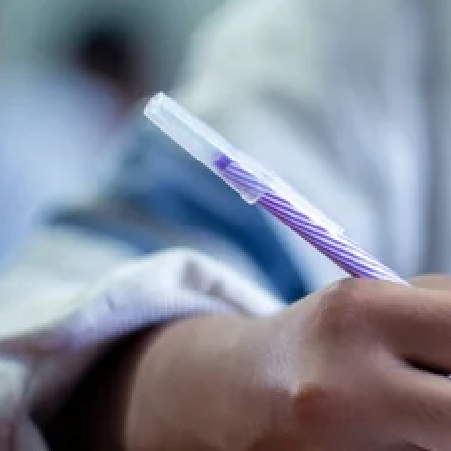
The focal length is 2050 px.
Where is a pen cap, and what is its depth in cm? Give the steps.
Position in the image: (199, 142)
Edges: (150, 99), (260, 195)
Size in the image = √((260 − 150)² + (195 − 99)²) = 146 px
Actual size ≈ 3.7 cm
Depth = focal length × actual size ÷ size in the image = 2050 × 3.7 ÷ 146 = 52.0 cm
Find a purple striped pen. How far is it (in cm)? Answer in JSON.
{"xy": [286, 207], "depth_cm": 52.0}
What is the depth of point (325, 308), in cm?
51.5
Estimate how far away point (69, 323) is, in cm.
59.1
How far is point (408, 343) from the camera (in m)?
0.510
